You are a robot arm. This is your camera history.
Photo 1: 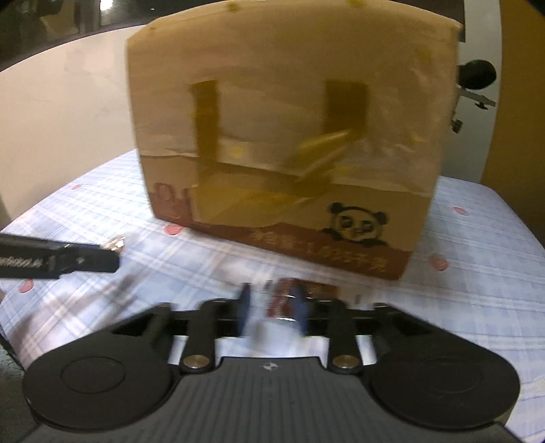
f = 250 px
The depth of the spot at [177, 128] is twenty-one centimetres.
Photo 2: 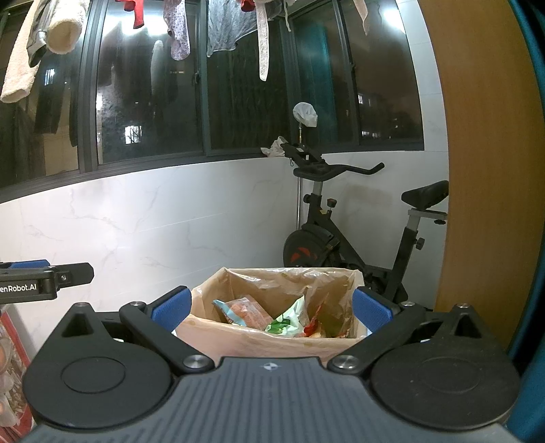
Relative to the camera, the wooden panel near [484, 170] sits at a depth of forty-seven centimetres.
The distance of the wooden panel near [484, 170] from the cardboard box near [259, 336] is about sixty-five centimetres.
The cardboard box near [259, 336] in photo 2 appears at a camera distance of thirty-two centimetres.
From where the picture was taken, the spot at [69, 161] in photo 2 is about one hundred centimetres away.
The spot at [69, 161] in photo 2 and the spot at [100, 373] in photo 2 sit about one hundred forty-six centimetres from each other.
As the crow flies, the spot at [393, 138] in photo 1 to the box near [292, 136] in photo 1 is seven centimetres.
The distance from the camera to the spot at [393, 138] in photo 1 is fifteen centimetres.
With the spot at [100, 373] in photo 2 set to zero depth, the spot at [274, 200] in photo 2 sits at one hundred sixty-eight centimetres.
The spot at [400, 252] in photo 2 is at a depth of one hundred six centimetres.
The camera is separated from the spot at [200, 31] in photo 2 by one hundred twenty-eight centimetres.
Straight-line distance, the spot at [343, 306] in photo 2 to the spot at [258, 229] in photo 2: one hundred twenty-two centimetres.
